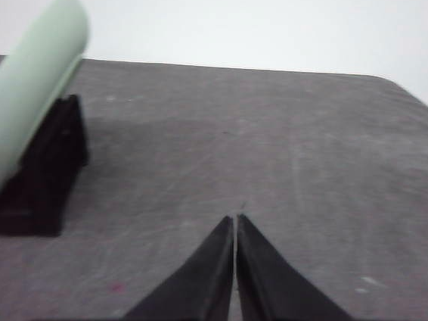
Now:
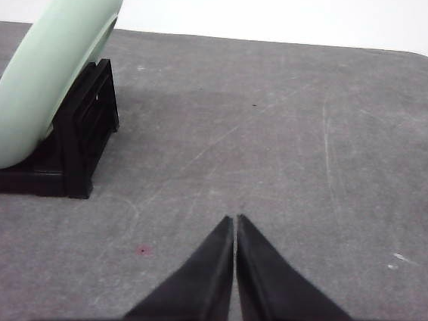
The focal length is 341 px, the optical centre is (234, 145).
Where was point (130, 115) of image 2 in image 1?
[101, 147]
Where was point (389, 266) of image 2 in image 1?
[359, 290]
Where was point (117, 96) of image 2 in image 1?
[88, 128]
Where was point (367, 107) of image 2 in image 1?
[333, 131]
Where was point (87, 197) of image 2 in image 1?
[57, 235]
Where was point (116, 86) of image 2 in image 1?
[87, 118]
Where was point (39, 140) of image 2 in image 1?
[6, 181]
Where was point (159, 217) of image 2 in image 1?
[131, 253]
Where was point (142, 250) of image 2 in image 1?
[115, 288]
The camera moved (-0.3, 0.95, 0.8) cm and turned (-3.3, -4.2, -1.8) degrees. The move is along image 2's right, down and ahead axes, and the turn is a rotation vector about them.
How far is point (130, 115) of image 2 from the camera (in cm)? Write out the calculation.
Match in image 1: (101, 147)
Lens distortion: small
Without the rotation = (101, 147) rotated by (3.3, 4.2, 1.8) degrees = (129, 124)
Shift in y = 124 - 115 = 9 px, too small to triangulate
Estimated depth ≈ 40.8 cm
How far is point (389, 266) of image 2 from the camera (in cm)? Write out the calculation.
Match in image 1: (359, 290)
Lens distortion: small
Without the rotation = (359, 290) rotated by (3.3, 4.2, 1.8) degrees = (380, 275)
Shift in x = 380 - 389 = -9 px, too small to triangulate
Estimated depth ≈ 25.7 cm
